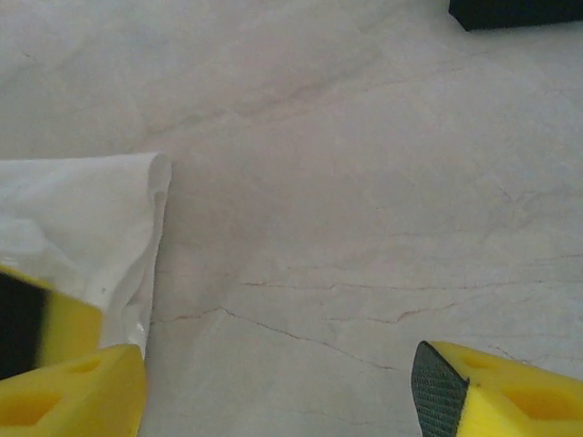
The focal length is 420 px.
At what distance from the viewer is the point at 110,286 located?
228mm

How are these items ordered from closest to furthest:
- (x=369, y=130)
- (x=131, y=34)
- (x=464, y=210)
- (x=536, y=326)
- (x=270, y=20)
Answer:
(x=536, y=326) < (x=464, y=210) < (x=369, y=130) < (x=270, y=20) < (x=131, y=34)

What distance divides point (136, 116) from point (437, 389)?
25.4 centimetres

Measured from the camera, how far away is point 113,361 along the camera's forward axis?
0.08m

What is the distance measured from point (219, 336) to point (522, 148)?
17.9 centimetres

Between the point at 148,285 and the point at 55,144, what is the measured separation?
0.13m

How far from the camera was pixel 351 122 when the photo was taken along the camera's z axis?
0.776ft

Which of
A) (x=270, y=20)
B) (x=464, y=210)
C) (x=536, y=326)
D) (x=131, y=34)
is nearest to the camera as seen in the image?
(x=536, y=326)

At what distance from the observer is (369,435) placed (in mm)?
187

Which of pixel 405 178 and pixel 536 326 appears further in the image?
pixel 405 178

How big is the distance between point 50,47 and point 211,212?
0.21 metres

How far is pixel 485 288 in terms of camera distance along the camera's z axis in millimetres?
195

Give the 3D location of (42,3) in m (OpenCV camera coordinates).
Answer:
(-0.212, -0.183, 0.339)

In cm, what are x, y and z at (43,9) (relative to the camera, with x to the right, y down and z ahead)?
(-21.0, -17.7, 33.6)

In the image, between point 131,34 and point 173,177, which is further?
point 131,34

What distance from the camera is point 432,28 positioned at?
24.3 centimetres

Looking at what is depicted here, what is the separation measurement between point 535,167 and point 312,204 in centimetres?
11.0

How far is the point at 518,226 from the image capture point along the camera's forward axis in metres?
0.20

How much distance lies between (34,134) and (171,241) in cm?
14.8

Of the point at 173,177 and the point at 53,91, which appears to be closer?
the point at 173,177

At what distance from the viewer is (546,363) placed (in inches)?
7.10

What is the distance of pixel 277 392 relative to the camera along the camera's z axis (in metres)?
0.20

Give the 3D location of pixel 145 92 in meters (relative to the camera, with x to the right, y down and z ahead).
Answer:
(-0.100, -0.087, 0.280)
